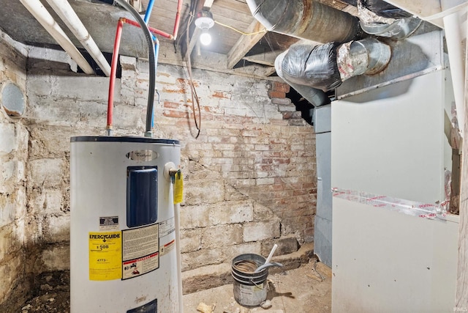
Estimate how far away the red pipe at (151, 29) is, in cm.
139.8
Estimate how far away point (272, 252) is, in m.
1.949
